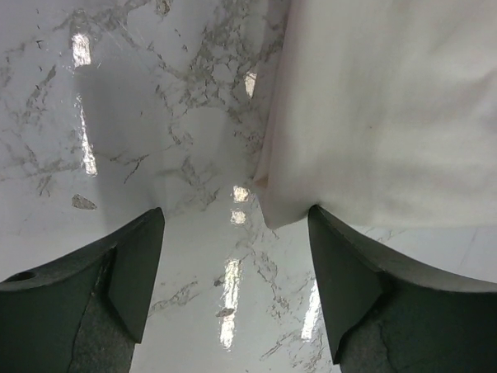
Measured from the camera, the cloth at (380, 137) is 15 centimetres away.
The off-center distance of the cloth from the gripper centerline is 7 centimetres to the right.
